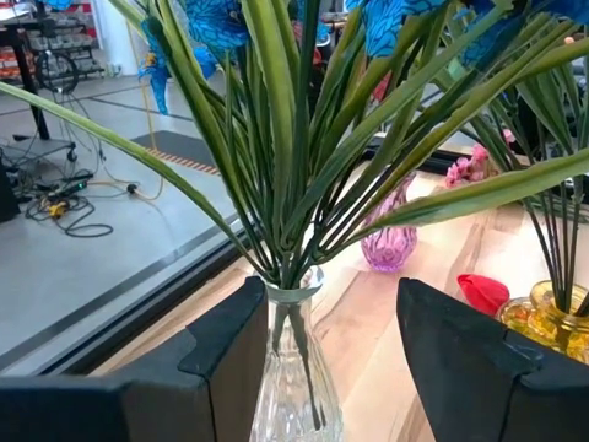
(1) Does dragging the small pink vase at x=388, y=246 rightward take it away from the middle of the image?
Solution: yes
(2) If this image were mirrored left-to-right, would the small pink vase at x=388, y=246 then be to the left or right of the yellow vase at x=579, y=337?
Solution: right
